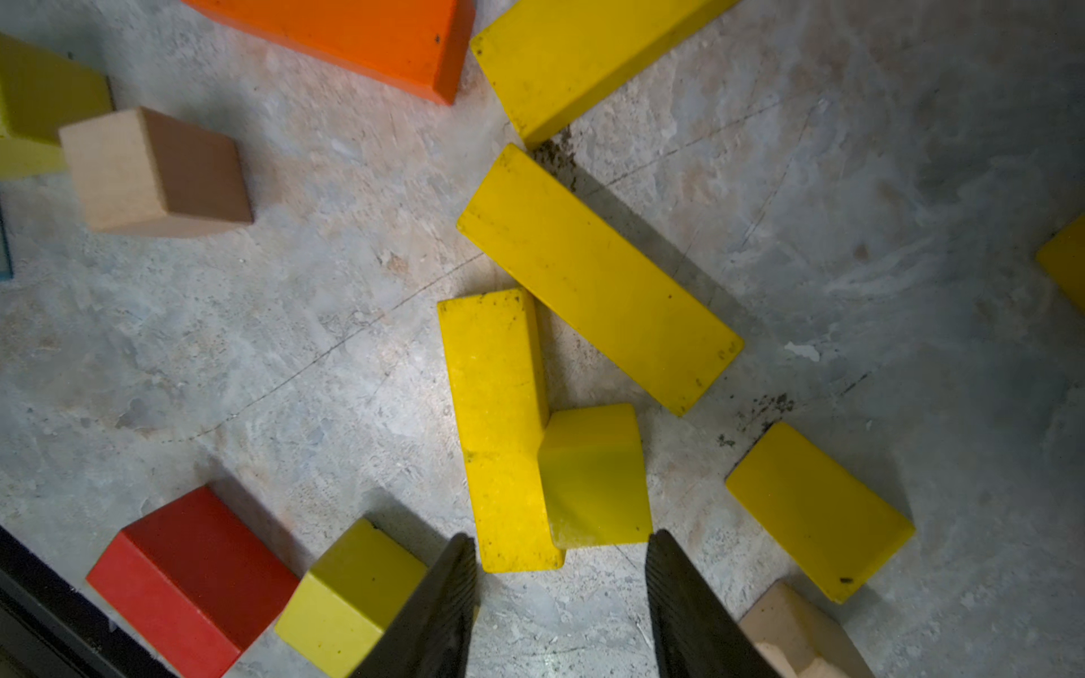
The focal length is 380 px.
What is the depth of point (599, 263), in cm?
11.3
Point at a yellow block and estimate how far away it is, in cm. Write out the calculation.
Location: (819, 512)
Edge pixels: (780, 544), (849, 474)
Apparent size = √((849 - 780)² + (544 - 474)²) = 98 px
Physical size ≈ 2.8 cm
Distance = focal length · physical size / apparent size = 380 · 2.8 / 98 = 10.9 cm
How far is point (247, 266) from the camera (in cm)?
13.7
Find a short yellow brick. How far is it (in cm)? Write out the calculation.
Location: (589, 453)
Edge pixels: (542, 485), (645, 471)
Apparent size = √((645 - 542)² + (485 - 471)²) = 104 px
Physical size ≈ 3.0 cm
Distance = focal length · physical size / apparent size = 380 · 3.0 / 104 = 11.0 cm
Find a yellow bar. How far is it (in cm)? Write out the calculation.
Location: (525, 220)
Edge pixels: (482, 184), (713, 381)
Apparent size = √((713 - 482)² + (381 - 184)²) = 304 px
Physical size ≈ 8.8 cm
Distance = focal length · physical size / apparent size = 380 · 8.8 / 304 = 11.0 cm
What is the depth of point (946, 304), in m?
0.118
